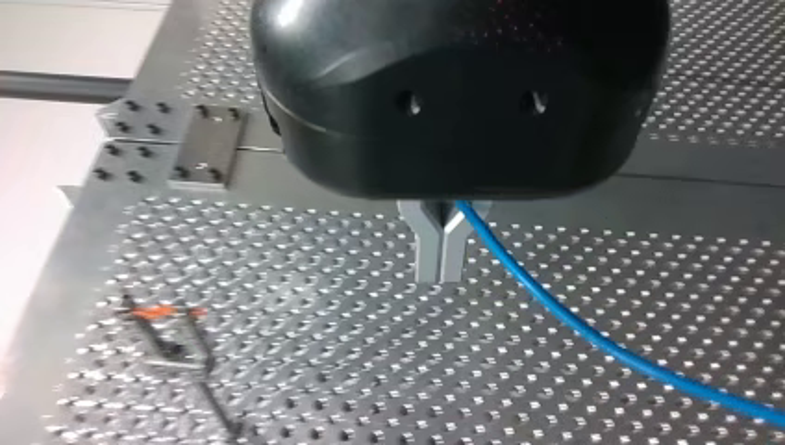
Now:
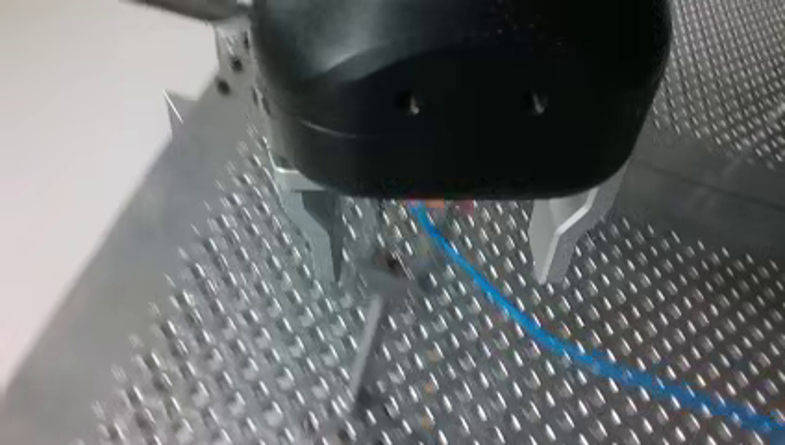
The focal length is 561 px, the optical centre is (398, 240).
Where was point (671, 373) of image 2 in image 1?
[501, 353]
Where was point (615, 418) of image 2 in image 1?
[450, 402]
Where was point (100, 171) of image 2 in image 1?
[8, 271]
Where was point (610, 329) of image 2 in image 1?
[450, 324]
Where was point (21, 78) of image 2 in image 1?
out of view
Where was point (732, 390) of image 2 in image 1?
[556, 357]
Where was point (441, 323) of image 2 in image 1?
[301, 350]
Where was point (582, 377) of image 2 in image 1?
[423, 372]
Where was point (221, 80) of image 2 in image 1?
[98, 165]
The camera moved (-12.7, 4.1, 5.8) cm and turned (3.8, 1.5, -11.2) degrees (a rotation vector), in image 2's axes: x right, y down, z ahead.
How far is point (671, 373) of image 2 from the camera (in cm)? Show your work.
In image 1: (501, 353)
Lens distortion: small
With the camera's turn undone = (501, 353) rotated by (-3.8, -1.5, 11.2) degrees = (460, 408)
Shift in x = 460 - 671 = -211 px
Pixels from centre = 460 - 398 = 62 px
Depth = (focal length * move right - pixels from centre * move ahead) / shift = (561 * (-12.7) - 62 * 5.8) / (-211) = (-7124.7 - 359.6) / (-211) = -7484.3 / (-211) = 35.5 cm
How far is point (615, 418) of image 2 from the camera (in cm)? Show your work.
In image 1: (450, 402)
Lens distortion: small
With the camera's turn undone = (450, 402) rotated by (-3.8, -1.5, 11.2) degrees = (400, 448)
Shift in x = 400 - 615 = -215 px
Pixels from centre = 400 - 398 = 2 px
Depth = (focal length * move right - pixels from centre * move ahead) / shift = (561 * (-12.7) - 2 * 5.8) / (-215) = (-7124.7 - 11.6) / (-215) = -7136.3 / (-215) = 33.2 cm
